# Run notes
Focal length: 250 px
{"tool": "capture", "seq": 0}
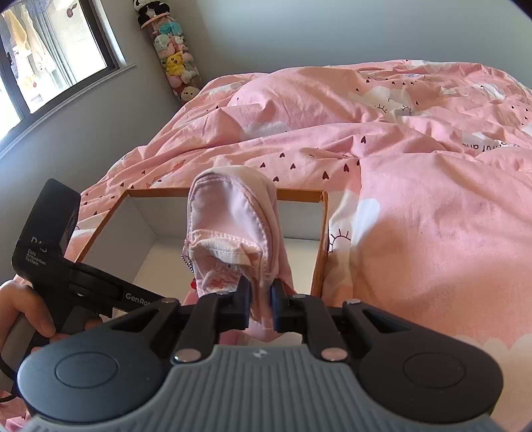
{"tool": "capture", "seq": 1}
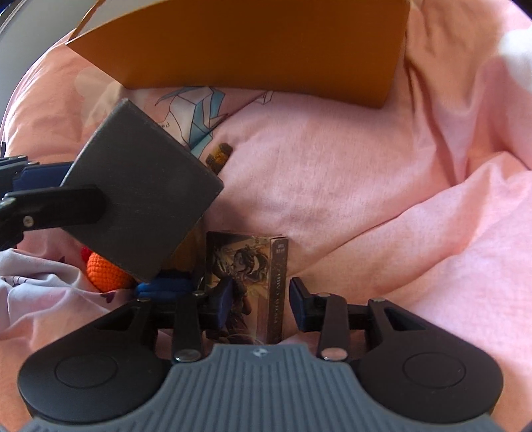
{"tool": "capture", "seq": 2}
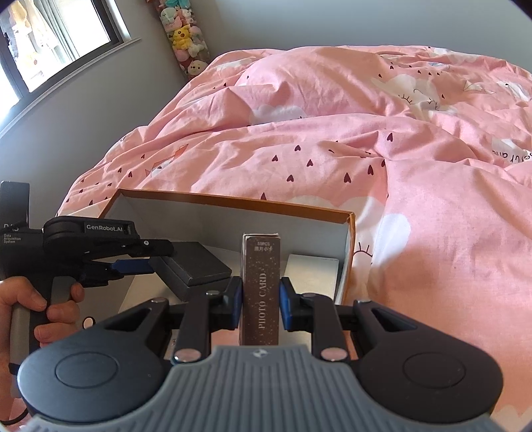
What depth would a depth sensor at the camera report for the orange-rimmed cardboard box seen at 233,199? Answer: 0.242 meters, roughly.
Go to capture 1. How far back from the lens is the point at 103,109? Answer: The point at 103,109 sits about 0.240 meters away.
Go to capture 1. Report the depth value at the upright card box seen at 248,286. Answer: Looks like 0.133 meters.
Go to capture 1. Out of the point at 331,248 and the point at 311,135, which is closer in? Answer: The point at 331,248, it seems.
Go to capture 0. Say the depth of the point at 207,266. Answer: The point at 207,266 sits about 0.133 meters away.
